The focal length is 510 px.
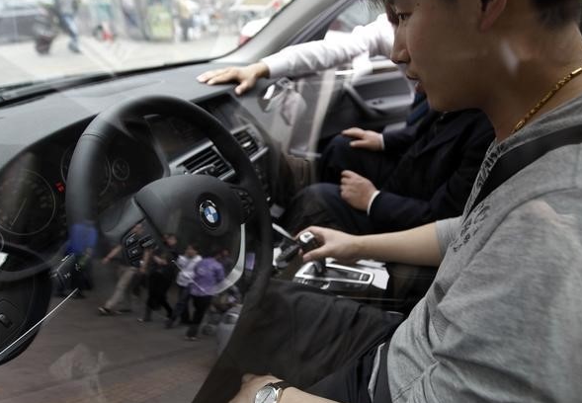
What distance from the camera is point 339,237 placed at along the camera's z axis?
5.14 ft

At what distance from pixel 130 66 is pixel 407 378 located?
1093mm

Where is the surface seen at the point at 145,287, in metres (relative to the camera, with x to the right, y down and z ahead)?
(-0.30, 0.18, 1.08)

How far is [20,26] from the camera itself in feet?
3.45

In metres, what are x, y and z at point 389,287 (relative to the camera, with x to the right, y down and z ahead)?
(0.29, 0.25, 1.45)

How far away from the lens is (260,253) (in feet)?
4.47

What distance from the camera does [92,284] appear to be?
1.03m

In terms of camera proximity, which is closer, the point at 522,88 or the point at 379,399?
the point at 522,88

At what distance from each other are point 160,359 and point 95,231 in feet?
0.96

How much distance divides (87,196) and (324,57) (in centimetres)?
119

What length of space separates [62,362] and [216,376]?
0.30 m

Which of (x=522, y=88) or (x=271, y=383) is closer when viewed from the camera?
(x=522, y=88)

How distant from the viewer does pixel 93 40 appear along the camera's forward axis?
3.76 feet

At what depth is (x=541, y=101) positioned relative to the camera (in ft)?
2.49

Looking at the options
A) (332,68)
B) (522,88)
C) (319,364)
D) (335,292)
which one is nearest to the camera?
(522,88)

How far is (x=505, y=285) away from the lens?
1.97 feet

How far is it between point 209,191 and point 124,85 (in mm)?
397

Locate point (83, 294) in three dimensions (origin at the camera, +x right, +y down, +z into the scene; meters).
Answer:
(-0.41, 0.18, 1.03)

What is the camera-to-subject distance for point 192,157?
4.53 feet

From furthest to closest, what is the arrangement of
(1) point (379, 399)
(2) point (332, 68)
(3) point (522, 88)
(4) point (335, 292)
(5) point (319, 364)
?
(2) point (332, 68) → (4) point (335, 292) → (5) point (319, 364) → (1) point (379, 399) → (3) point (522, 88)

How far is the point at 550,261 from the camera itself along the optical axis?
557 millimetres

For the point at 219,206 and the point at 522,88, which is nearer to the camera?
the point at 522,88

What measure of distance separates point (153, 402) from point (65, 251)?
35cm
